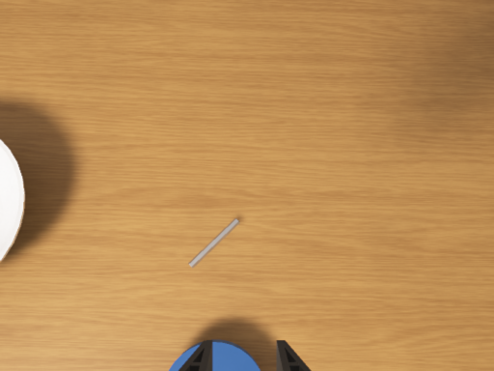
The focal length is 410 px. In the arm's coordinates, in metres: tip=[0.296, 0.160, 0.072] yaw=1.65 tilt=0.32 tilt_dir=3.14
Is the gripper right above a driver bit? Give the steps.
Driver bit: at (213, 242)
Going straight down, the gripper lands at: (237, 326)
Offset right in the picture ~ -0.018 m
Offset up in the picture ~ 0.058 m
Picture right, in the arm's axes = (cos(yaw), sin(yaw)) = (cos(1.65), sin(1.65)) = (-0.079, 0.997)
Picture up, in the arm's axes = (-sin(yaw), cos(yaw)) = (-0.997, -0.079)
Move = offset right * picture right + offset up * picture up = -0.018 * (-0.079, 0.997) + 0.058 * (-0.997, -0.079) = (-0.056, -0.023) m
Target = tip + move = (0.296, 0.160) + (-0.056, -0.023) = (0.240, 0.137) m
Distance to move = sqrt((-0.056)**2 + (-0.023)**2) = 0.061 m
Lined up (within 0.02 m)? 0.061 >= 0.02, so no
